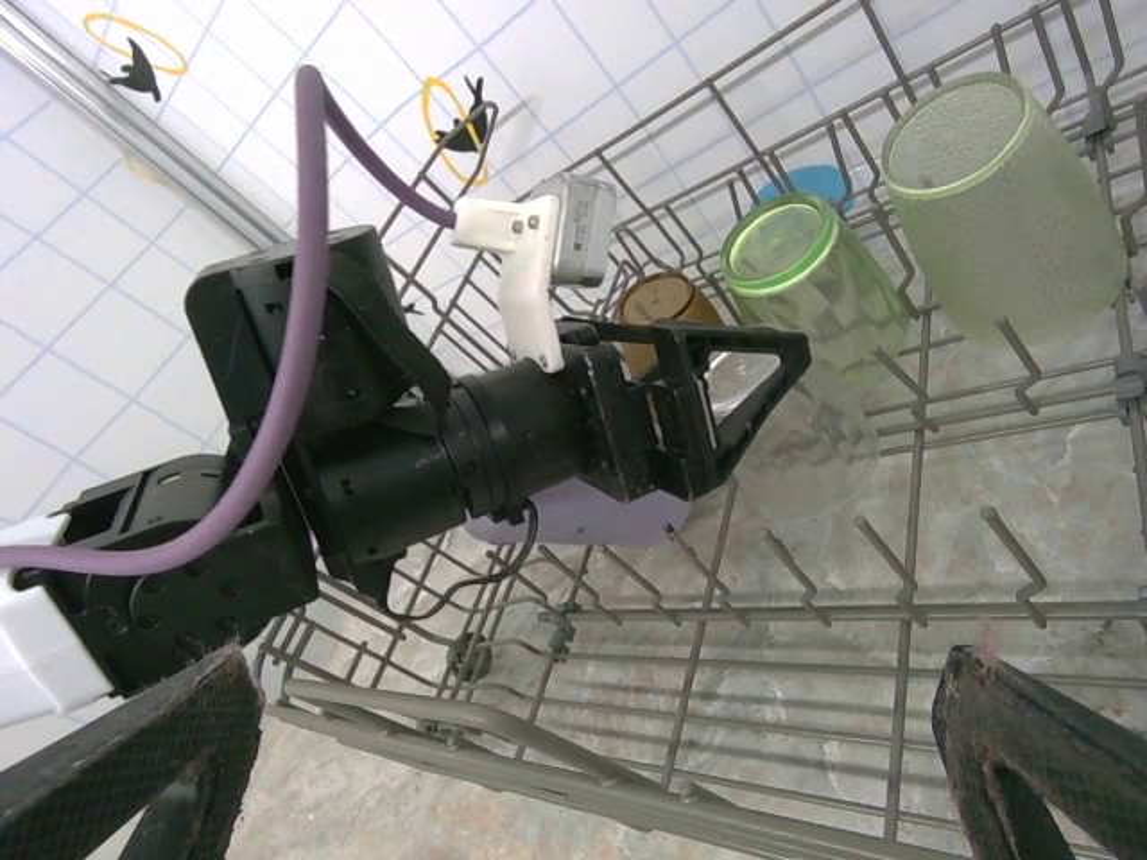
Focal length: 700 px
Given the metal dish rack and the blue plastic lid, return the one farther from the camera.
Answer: the blue plastic lid
